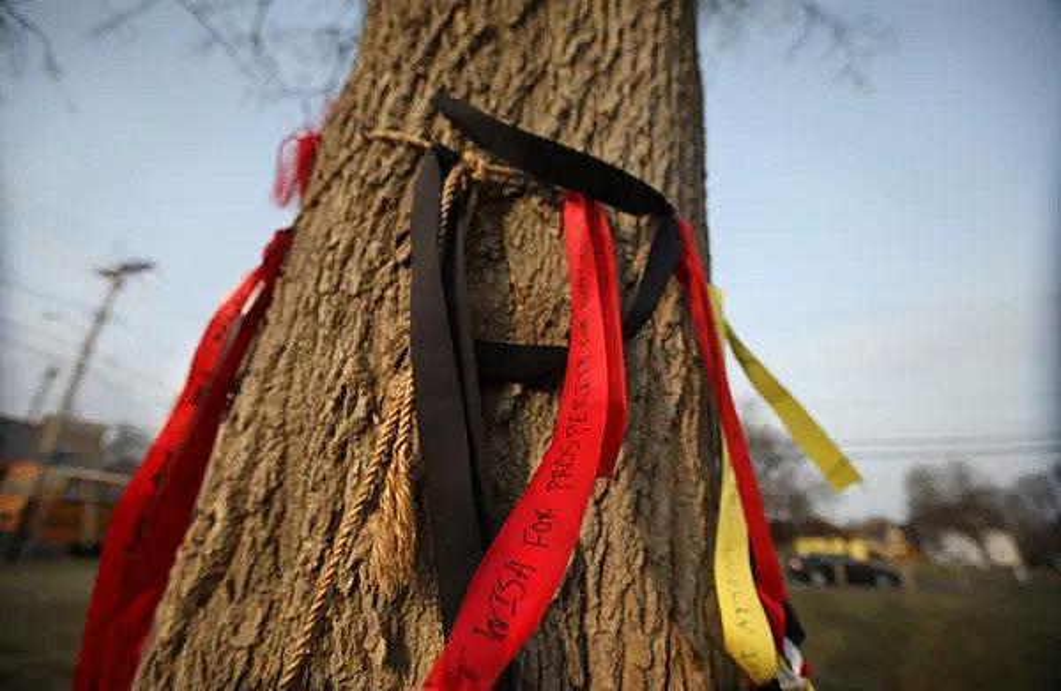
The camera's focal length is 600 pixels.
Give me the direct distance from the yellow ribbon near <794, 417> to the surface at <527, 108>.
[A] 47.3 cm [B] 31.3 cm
A
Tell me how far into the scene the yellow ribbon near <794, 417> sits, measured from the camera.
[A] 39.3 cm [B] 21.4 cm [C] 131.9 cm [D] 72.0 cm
D
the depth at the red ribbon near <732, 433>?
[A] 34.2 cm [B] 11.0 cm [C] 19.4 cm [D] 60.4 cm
D
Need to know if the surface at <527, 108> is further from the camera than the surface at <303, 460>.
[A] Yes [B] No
A
